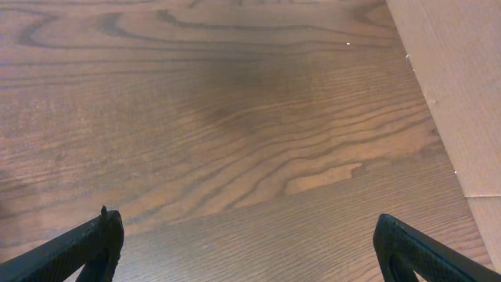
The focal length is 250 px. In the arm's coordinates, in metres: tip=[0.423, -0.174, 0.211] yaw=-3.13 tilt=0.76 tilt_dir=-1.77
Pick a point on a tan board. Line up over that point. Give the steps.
Tan board: at (462, 93)
Spot straight below the gripper: (212, 224)
Gap right in the picture ≈ 0.344 m
Gap up in the picture ≈ 0.181 m
Picture right, in the arm's axes = (cos(yaw), sin(yaw)) = (cos(-3.13), sin(-3.13)) = (-1.000, -0.012)
Picture up, in the arm's axes = (-sin(yaw), cos(yaw)) = (0.012, -1.000)
Move = gap right × picture right + gap up × picture up = 0.344 × (-1.000, -0.012) + 0.181 × (0.012, -1.000) = (-0.342, -0.185) m
Goal = tip + move = (0.423, -0.174) + (-0.342, -0.185) = (0.081, -0.359) m
Length of the move = √((-0.342)² + (-0.185)²) = 0.389 m
Already lined up (within 0.02 m)? 0.389 ≥ 0.02, so no
